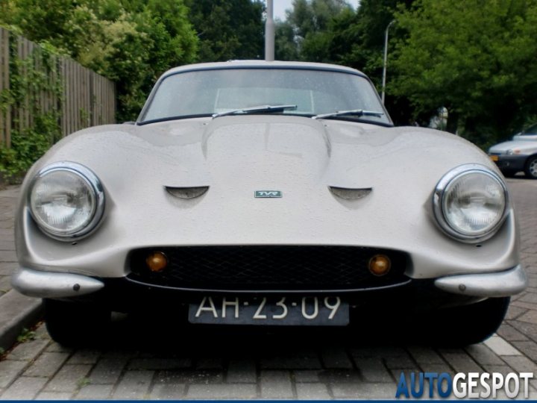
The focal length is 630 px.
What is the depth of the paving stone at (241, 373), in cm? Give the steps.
Edge pixels: (226, 373), (256, 373)
Real size ≈ 12.4 cm
Apparent size = 256 - 226 = 30 px
Depth = focal length · real size / apparent size = 630 · 12.4 / 30 = 260.4 cm
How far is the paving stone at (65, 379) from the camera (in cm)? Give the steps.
Edge pixels: (44, 389), (91, 365)
Real size ≈ 21.3 cm
Apparent size = √((91 - 44)² + (389 - 365)²) = 53 px
Depth = focal length · real size / apparent size = 630 · 21.3 / 53 = 253.2 cm
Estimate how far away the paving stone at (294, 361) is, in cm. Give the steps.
Edge pixels: (260, 363), (320, 361)
Real size ≈ 26.1 cm
Apparent size = √((320 - 260)² + (363 - 361)²) = 60 px
Depth = focal length · real size / apparent size = 630 · 26.1 / 60 = 274.1 cm
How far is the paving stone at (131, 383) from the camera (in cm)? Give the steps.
Edge pixels: (112, 396), (154, 372)
Real size ≈ 18.9 cm
Apparent size = √((154 - 112)² + (396 - 372)²) = 48 px
Depth = focal length · real size / apparent size = 630 · 18.9 / 48 = 248.1 cm
